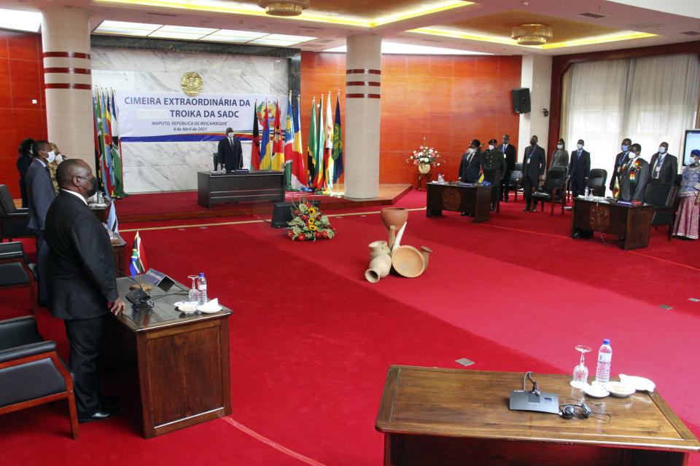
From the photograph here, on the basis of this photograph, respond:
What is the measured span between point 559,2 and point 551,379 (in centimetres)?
703

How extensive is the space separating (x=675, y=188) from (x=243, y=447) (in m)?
9.06

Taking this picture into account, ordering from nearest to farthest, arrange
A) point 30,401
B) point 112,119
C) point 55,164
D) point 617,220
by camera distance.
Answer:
point 30,401, point 55,164, point 617,220, point 112,119

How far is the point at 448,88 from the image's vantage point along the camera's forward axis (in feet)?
53.1

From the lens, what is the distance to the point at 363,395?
3959mm

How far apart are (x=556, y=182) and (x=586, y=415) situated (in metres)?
10.6

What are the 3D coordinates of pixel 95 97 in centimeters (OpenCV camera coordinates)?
(-555, -295, 1237)

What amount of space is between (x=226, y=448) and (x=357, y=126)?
1027 cm

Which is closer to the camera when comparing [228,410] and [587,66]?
[228,410]

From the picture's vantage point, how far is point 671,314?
5.82 m

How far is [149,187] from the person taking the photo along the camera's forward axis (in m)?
13.9

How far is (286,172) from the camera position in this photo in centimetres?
1405

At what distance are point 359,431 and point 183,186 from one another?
1186 centimetres

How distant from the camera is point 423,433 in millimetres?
2342

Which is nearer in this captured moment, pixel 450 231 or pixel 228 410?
pixel 228 410

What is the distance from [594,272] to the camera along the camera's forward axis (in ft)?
24.4

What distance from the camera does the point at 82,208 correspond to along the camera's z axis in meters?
3.27

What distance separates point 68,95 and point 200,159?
454 cm

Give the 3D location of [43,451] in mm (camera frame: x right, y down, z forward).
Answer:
(-1739, 1239, 3213)

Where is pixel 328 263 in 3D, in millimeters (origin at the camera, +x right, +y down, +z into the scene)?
(-293, 412, 7703)

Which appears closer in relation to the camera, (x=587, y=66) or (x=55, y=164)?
(x=55, y=164)

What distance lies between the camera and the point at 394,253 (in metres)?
7.09

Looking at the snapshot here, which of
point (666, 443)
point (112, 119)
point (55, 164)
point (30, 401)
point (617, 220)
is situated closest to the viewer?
point (666, 443)
